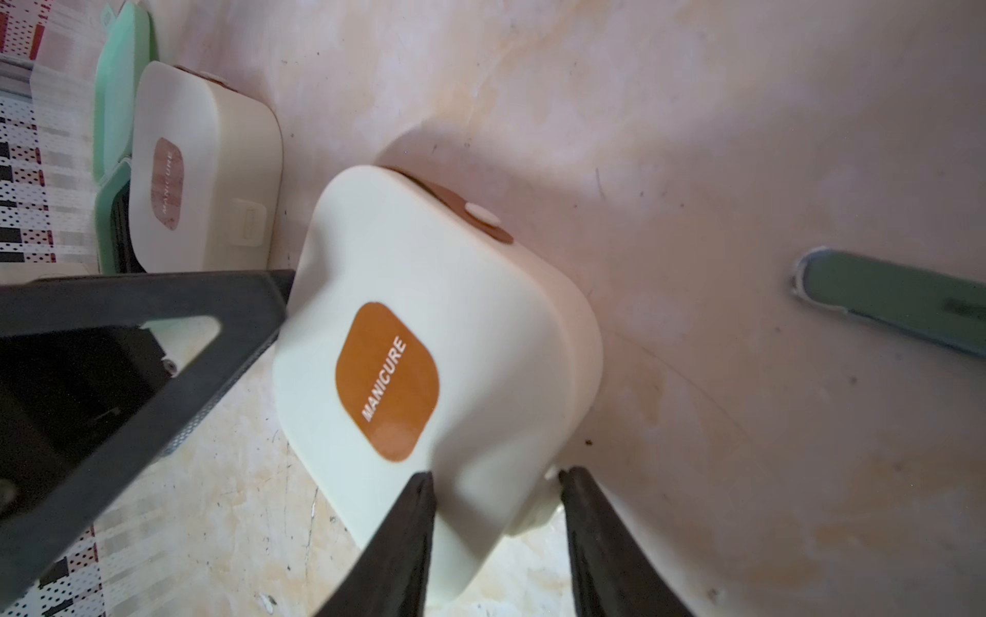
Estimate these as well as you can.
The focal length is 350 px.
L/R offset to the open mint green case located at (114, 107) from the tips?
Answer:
313 mm left
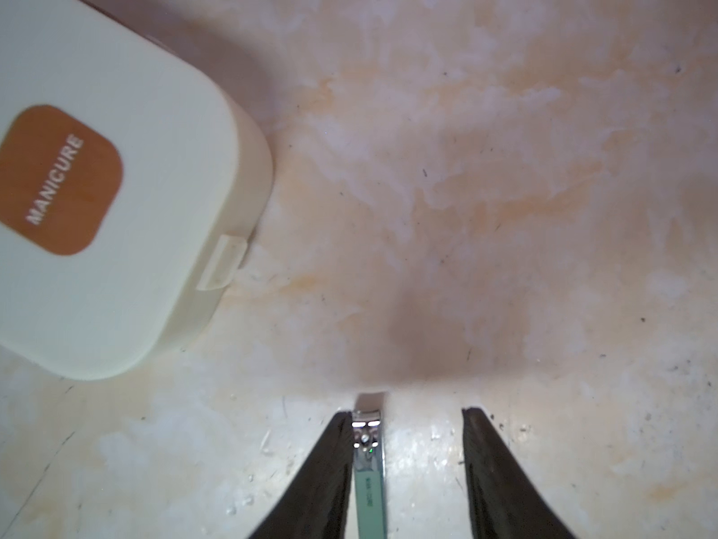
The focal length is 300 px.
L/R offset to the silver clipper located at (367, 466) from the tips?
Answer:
16 mm left
